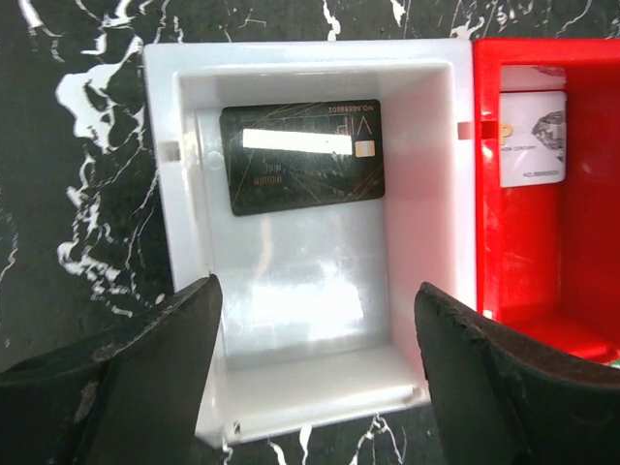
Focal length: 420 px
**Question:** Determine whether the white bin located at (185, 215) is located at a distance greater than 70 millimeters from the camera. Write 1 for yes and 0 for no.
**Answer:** 1

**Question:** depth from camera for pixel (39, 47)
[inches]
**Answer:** around 7.8 inches

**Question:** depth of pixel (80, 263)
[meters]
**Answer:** around 0.216 meters

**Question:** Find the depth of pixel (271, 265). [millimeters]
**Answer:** around 234 millimeters

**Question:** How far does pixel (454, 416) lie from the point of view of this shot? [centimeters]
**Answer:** around 10.3 centimeters

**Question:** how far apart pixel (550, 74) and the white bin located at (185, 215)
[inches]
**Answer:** around 6.9 inches

